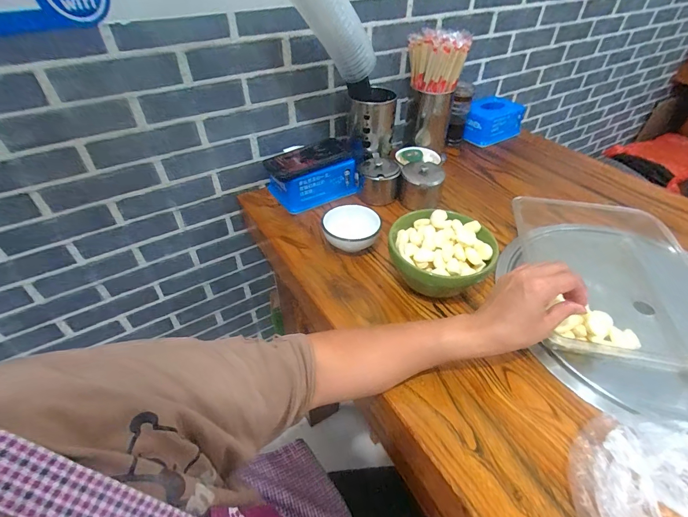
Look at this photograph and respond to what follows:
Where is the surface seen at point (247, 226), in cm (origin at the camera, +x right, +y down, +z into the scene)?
(-21.9, -7.1, 78.9)

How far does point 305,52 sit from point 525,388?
25.50 inches

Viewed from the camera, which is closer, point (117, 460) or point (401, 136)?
point (117, 460)

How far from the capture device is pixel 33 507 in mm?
156

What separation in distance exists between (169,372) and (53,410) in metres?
0.07

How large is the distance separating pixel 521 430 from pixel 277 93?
2.164ft

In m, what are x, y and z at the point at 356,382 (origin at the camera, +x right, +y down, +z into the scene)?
(0.014, 0.138, 0.388)

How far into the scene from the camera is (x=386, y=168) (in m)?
0.67

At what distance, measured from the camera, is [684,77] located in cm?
160.3

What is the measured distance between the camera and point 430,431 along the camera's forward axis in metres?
0.38

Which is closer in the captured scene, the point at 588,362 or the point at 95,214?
the point at 588,362

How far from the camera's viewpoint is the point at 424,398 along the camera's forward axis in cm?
41.0

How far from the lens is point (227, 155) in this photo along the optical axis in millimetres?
674

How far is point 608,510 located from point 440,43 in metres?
0.73

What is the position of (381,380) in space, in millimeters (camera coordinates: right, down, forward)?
(42, 137, 393)

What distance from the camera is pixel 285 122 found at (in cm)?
70.5

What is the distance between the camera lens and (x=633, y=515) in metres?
0.31

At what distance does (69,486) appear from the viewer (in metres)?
0.17

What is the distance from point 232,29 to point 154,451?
1.923ft

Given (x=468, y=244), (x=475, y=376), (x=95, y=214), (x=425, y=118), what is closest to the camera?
(x=475, y=376)

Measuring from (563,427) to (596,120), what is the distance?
1.55 meters

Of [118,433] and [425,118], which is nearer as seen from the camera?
[118,433]

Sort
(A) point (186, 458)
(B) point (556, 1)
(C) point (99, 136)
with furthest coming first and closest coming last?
(B) point (556, 1) > (C) point (99, 136) > (A) point (186, 458)
